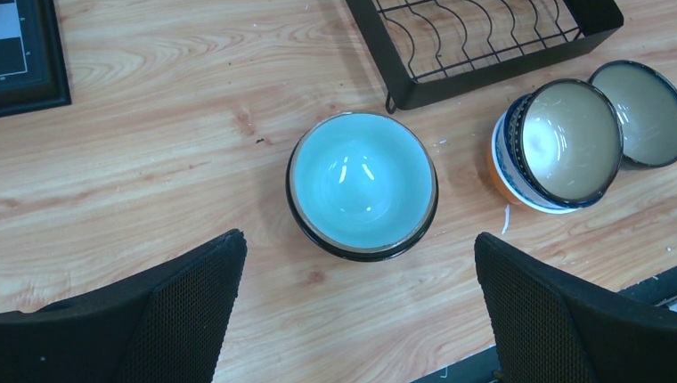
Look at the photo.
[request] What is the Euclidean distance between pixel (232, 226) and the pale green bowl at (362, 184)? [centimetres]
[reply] 12.7 centimetres.
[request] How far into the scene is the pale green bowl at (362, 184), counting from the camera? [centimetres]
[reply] 34.7 centimetres.
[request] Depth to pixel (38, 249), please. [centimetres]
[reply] 33.8 centimetres.
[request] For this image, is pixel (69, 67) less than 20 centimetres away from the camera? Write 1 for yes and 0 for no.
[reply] 0
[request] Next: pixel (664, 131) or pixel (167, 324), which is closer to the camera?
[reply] Pixel (167, 324).
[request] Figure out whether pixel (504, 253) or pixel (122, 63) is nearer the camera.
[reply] Pixel (504, 253).
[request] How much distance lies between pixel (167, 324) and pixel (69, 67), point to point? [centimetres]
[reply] 39.7 centimetres.
